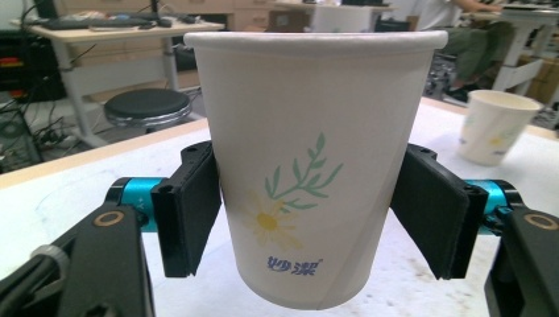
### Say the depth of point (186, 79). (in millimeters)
2555 mm

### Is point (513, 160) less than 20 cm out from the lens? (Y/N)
N

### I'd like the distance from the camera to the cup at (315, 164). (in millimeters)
72 mm

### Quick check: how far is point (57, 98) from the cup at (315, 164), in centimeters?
263.9 cm

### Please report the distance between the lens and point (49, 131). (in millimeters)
1590 mm

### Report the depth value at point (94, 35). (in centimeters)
109.3 cm

